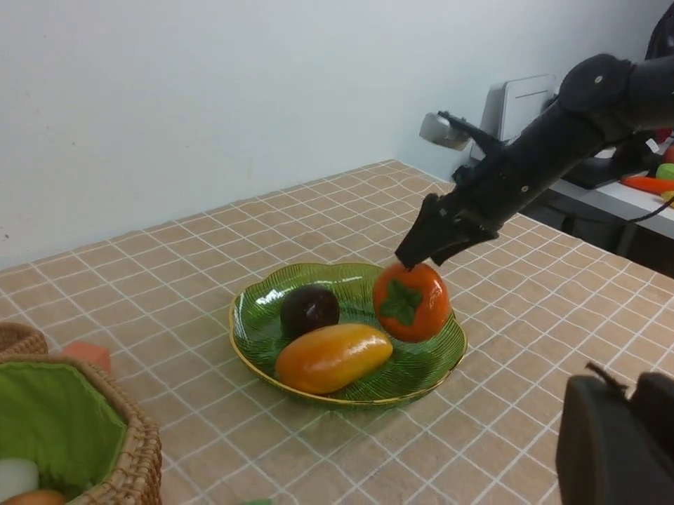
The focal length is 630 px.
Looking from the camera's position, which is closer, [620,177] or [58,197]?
[58,197]

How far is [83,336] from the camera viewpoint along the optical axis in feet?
2.27

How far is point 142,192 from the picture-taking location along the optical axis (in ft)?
2.80

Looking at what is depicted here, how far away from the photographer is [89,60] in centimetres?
73.3

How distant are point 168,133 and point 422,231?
398 mm

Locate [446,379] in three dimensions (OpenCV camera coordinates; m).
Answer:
(0.120, 0.140, 0.689)

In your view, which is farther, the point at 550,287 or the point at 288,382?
the point at 550,287

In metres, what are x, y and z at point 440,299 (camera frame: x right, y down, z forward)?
(0.107, 0.048, 0.650)

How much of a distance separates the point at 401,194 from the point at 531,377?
45.1cm

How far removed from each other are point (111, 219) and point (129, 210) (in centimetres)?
2.6

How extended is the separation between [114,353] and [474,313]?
42.6cm

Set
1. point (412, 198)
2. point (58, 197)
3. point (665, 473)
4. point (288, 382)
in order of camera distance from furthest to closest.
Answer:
point (412, 198)
point (58, 197)
point (288, 382)
point (665, 473)

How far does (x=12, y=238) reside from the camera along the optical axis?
0.76 m

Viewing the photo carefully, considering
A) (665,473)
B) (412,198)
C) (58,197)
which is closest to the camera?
(665,473)

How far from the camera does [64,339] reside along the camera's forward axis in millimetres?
688

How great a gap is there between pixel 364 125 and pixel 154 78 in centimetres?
40.7

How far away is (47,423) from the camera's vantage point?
0.47 m

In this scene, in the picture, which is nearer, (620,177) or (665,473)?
(665,473)

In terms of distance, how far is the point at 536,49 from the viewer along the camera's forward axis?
1.39 metres

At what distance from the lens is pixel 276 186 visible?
3.338 ft

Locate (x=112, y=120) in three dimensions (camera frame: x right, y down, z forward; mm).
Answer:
(-268, -159, 782)

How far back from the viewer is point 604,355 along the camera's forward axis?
2.453 feet

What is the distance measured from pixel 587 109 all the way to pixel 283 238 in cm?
49.1
